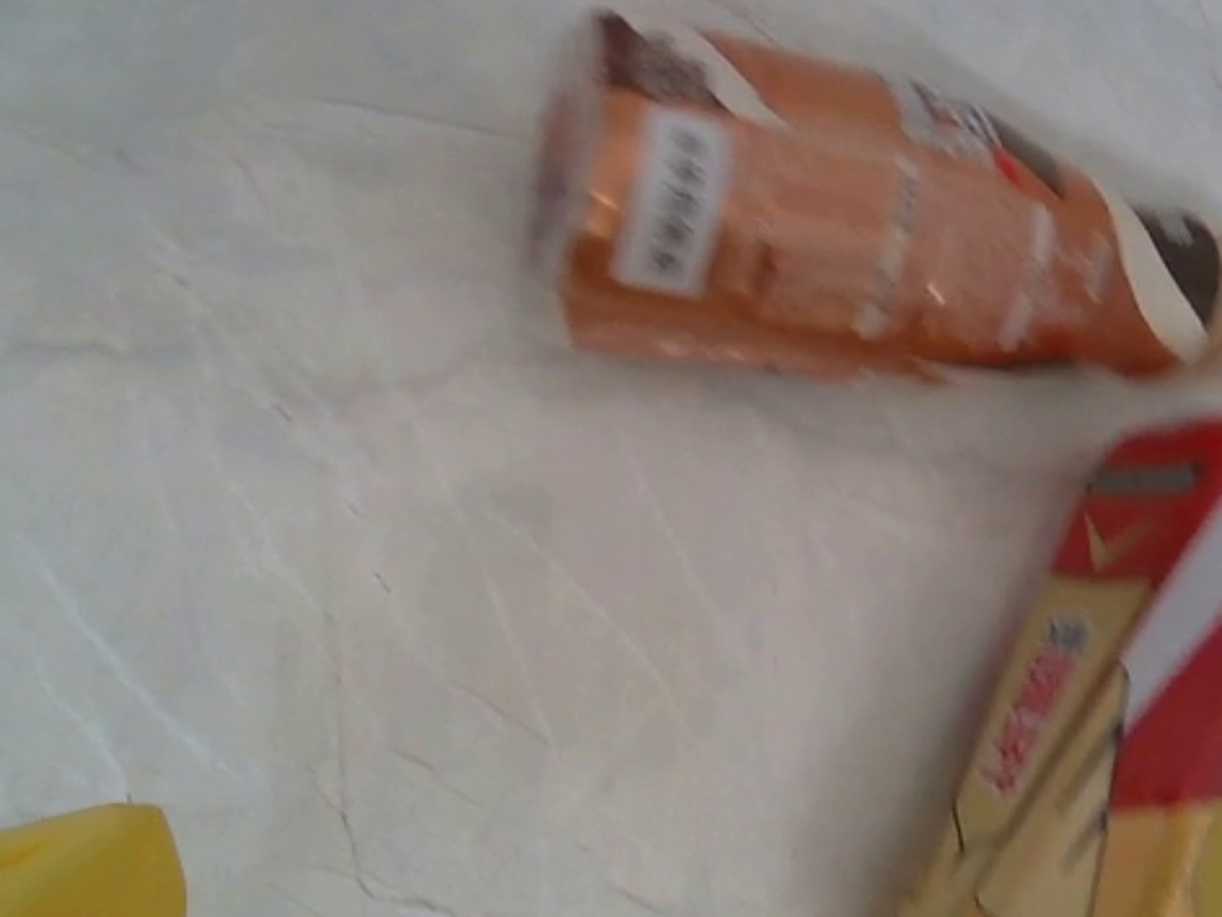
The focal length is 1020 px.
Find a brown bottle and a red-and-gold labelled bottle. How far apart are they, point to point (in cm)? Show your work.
Brown bottle: pixel (904, 237), depth ≈ 17.0 cm
Red-and-gold labelled bottle: pixel (1187, 729), depth ≈ 17.1 cm
Offset in the image plane ≈ 9.6 cm
Depth offset = 17.1 − 17.0 = 0.1 cm
Straight-line distance = √(offset in the image plane² + depth offset²) = √(9.6² + 0.1²) = 9.6 cm
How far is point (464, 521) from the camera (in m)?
0.209
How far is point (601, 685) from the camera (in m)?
0.213
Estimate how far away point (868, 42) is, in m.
0.233
